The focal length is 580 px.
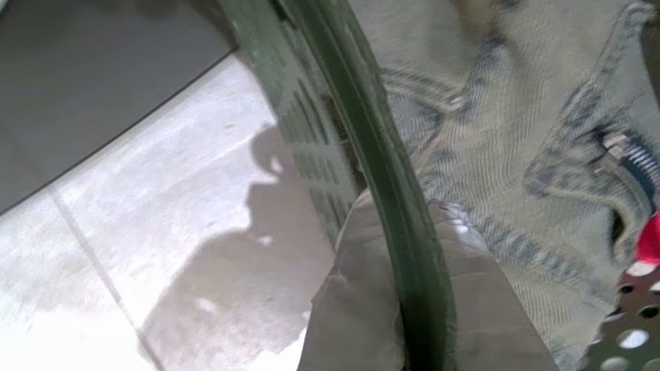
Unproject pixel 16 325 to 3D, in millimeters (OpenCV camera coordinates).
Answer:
(-413, 185, 759)

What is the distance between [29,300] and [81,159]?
0.654ft

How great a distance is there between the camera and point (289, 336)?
2.467 ft

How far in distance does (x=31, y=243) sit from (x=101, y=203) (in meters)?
0.105

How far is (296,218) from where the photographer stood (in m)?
0.770

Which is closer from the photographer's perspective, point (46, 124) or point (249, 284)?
point (46, 124)

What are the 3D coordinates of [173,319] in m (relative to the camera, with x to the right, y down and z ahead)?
(-0.207, 0.178, 0.758)

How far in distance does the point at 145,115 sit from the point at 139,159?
59 millimetres

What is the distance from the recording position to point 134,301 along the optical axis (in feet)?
2.496

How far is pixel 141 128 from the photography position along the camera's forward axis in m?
0.785

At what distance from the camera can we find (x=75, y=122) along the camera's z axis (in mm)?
666

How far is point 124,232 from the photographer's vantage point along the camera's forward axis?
770 millimetres

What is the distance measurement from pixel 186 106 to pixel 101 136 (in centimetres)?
11.5

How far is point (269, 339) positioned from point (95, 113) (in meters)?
0.349

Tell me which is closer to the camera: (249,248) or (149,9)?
(149,9)

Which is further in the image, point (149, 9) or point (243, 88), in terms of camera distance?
point (243, 88)

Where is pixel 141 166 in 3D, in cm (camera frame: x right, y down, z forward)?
(-24.8, -2.4, 77.9)

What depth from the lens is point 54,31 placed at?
50.9cm

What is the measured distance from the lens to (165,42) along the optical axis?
25.91 inches

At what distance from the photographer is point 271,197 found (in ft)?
2.541

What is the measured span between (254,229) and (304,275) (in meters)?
0.091
